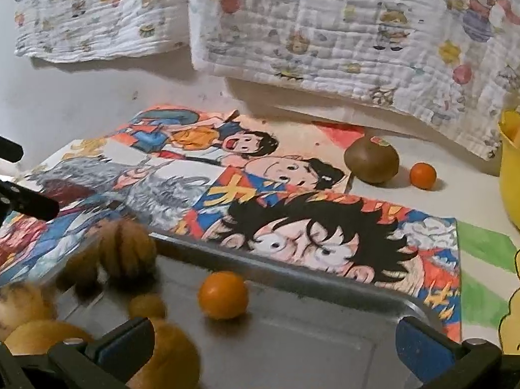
### Starting at the camera, which would the arm touch after the longer straight move, the brown kiwi-like fruit at (371,159) or the tiny orange at (224,292)? Answer in JSON.
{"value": "the brown kiwi-like fruit"}

### If you traced a finger across the picture starting from its right side, would it hit the brown kiwi-like fruit at (371,159) after the tiny orange at (224,292)? Answer in JSON.
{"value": "no"}

### Suppose the tiny orange at (224,292) is dragged straight away from the brown kiwi-like fruit at (371,159). Which way does it move in the camera's view, right or left? Answer in JSON.
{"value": "left"}

